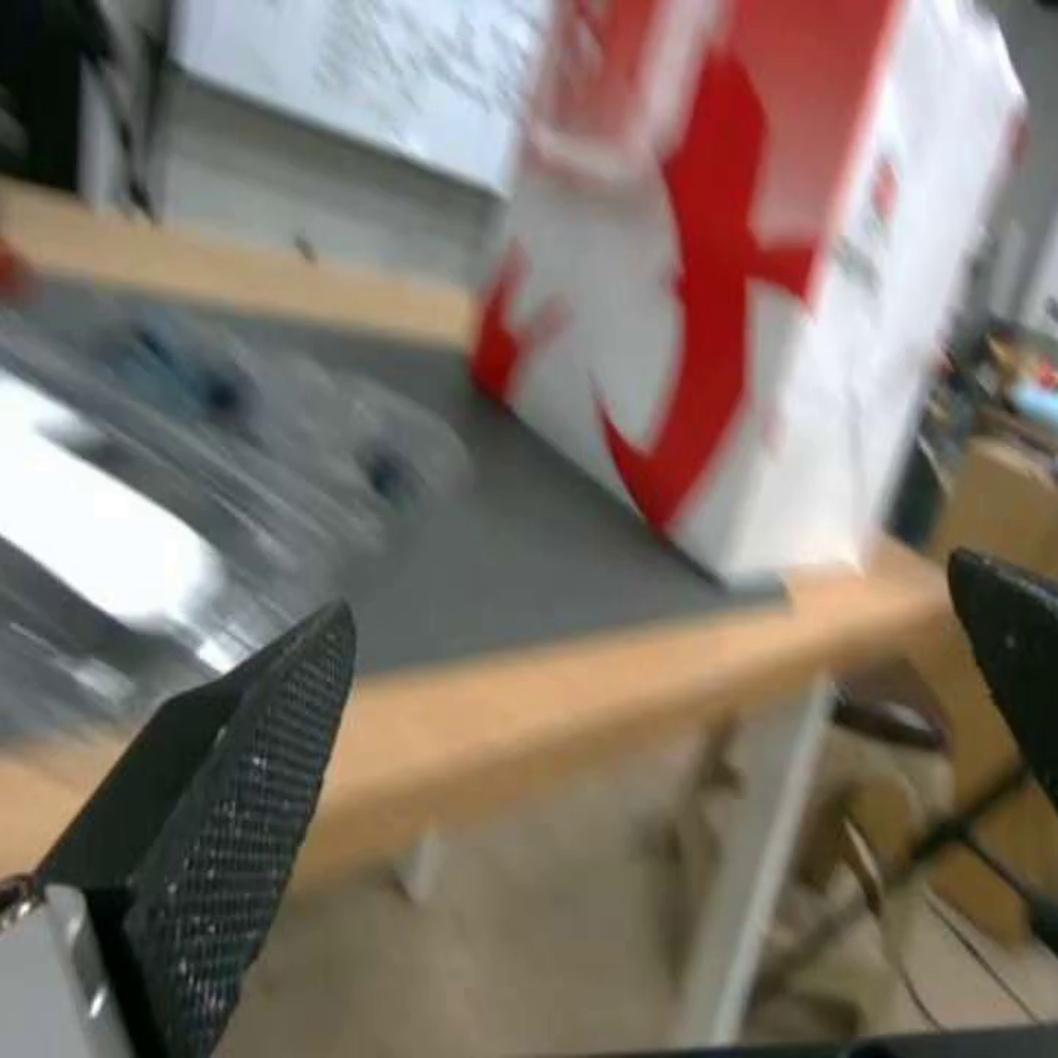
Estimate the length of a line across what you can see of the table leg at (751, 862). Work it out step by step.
Actual span ≈ 7.2 cm
Opposite edges: (722, 855), (787, 872)
Apparent span = √((787 − 722)² + (872 − 855)²) = 67 px
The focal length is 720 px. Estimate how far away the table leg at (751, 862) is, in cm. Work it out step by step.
Depth = focal length × actual span ÷ apparent span = 720 × 7.2 ÷ 67 = 77.4 cm
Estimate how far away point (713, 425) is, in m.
0.42
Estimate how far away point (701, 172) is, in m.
0.41
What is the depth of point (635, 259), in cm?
44.3
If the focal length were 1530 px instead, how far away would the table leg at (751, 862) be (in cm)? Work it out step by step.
Depth = focal length × actual span ÷ apparent span = 1530 × 7.2 ÷ 67 = 164.4 cm
